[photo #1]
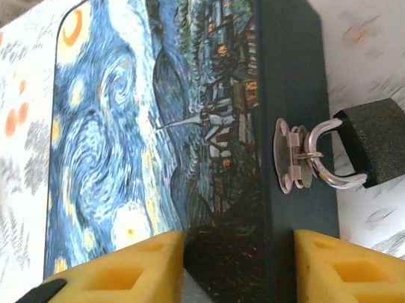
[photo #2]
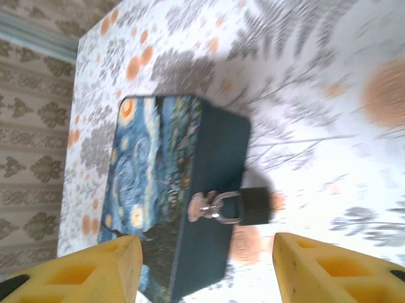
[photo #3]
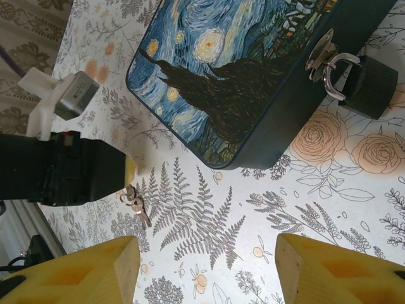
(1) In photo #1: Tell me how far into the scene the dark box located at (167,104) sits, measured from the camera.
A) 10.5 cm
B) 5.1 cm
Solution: A
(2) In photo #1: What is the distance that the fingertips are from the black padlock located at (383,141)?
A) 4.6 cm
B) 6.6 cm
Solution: B
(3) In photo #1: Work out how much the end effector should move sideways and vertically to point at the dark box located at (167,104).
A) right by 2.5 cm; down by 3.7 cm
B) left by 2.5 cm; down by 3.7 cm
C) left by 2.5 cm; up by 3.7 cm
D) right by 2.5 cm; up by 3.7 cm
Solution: C
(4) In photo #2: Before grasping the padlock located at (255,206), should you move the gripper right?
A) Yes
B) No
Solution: A
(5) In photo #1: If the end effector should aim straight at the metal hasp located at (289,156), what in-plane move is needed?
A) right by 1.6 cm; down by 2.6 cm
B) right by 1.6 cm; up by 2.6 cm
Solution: B
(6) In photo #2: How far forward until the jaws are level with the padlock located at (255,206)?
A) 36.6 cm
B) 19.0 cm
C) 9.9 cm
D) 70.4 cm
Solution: C
